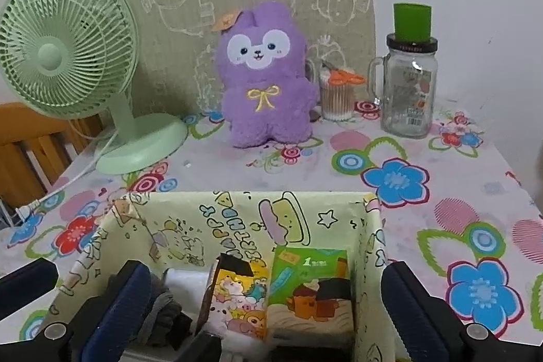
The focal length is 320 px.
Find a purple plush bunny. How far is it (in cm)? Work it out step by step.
Pixel: (268, 100)
Endpoints: (221, 79), (304, 69)
Size in the image = √((304 − 221)² + (79 − 69)²) = 84 px
True size ≈ 12.1 cm
Depth = focal length × true size / size in the image = 320 × 12.1 / 84 = 46.1 cm
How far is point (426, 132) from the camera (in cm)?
41.1
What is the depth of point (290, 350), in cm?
17.9
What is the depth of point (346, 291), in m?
0.190
